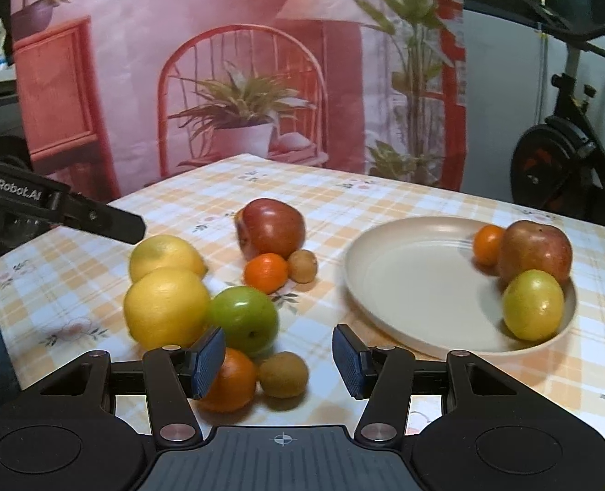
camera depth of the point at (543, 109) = 1229 mm
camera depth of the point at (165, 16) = 585 mm
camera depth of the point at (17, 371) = 184 mm
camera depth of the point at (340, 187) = 504 mm
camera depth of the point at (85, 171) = 661 mm
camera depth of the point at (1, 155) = 748 mm
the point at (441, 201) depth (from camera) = 443 mm
